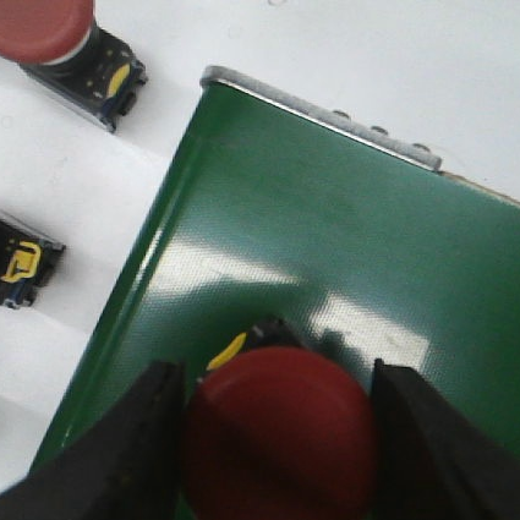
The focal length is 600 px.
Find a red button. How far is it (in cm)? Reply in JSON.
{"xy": [279, 460], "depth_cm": 10.9}
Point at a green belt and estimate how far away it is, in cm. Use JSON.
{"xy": [464, 306], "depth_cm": 18.0}
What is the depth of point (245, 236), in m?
0.181
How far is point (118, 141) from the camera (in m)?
0.255
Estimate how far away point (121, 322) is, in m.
0.181
